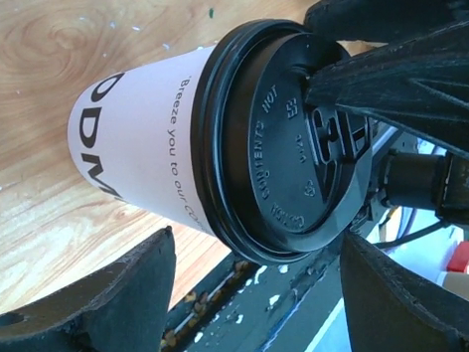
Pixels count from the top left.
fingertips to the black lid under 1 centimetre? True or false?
false
